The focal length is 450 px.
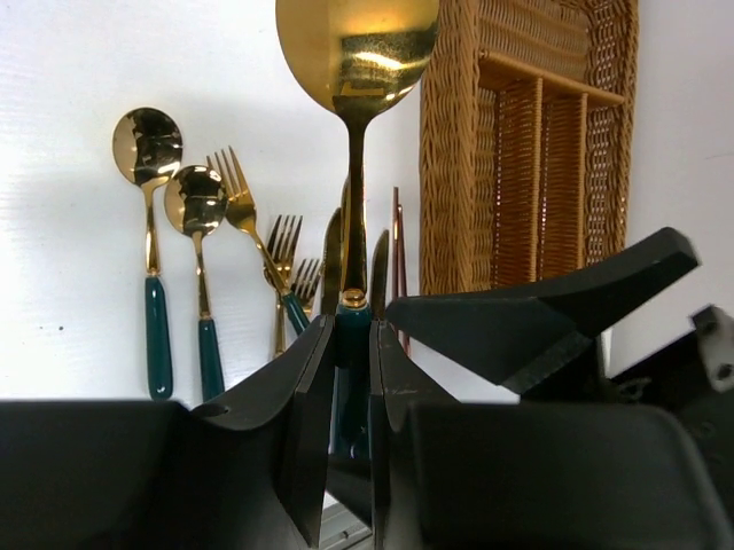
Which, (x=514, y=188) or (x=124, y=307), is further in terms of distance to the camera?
(x=514, y=188)

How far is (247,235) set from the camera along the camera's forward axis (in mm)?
321

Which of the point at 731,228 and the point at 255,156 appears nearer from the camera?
the point at 255,156

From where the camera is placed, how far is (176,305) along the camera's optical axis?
0.296 meters

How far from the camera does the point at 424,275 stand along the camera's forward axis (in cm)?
42.1

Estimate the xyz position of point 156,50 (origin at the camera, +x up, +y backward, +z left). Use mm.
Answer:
(140, -273, 129)

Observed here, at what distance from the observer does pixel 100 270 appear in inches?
10.53

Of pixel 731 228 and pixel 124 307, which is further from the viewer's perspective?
pixel 731 228

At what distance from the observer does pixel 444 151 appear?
388 millimetres

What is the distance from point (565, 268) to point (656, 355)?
336 millimetres

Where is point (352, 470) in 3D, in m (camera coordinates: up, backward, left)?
(-0.059, -0.138, 0.004)

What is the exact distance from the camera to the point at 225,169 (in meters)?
0.305

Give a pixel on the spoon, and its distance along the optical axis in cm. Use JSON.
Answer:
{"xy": [357, 69], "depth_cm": 10.8}

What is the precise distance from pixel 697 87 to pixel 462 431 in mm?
771

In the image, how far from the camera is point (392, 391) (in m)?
0.086

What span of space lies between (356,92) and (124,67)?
0.223 m

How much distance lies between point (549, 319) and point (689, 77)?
634 millimetres

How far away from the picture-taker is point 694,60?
604 millimetres
